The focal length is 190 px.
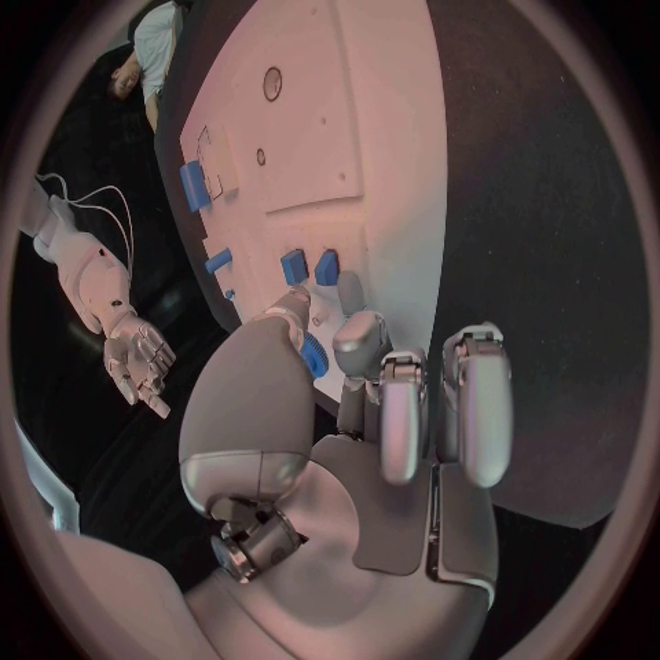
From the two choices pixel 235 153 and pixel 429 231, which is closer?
pixel 429 231

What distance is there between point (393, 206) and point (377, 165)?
0.021 m

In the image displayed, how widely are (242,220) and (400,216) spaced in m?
0.178

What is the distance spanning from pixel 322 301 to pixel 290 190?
8.3cm

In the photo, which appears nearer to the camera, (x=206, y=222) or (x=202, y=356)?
(x=206, y=222)

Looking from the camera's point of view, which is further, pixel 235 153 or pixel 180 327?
pixel 180 327

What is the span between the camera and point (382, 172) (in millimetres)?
87

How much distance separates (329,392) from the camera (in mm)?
279

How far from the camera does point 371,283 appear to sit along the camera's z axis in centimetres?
13.2

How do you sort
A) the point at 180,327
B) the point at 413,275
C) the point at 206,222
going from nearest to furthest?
1. the point at 413,275
2. the point at 206,222
3. the point at 180,327

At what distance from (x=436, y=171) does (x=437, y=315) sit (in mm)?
72

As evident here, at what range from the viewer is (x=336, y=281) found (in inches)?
5.34

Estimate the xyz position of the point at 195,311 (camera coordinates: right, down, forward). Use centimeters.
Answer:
(-92.8, -9.7, 106.7)

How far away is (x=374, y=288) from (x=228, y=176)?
0.574 ft

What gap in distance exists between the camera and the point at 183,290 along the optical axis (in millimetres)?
985

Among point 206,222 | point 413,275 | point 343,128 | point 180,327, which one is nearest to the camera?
point 343,128

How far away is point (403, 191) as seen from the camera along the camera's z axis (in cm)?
8.7

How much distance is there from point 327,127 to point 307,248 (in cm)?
7.6

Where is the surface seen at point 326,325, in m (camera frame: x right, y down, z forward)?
(-0.006, -0.003, 0.192)

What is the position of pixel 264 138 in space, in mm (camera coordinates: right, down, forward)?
(-54, -122, 113)

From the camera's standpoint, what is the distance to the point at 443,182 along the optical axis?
0.235 ft

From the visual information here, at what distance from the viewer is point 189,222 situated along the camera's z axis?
33.6cm

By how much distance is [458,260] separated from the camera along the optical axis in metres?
0.088
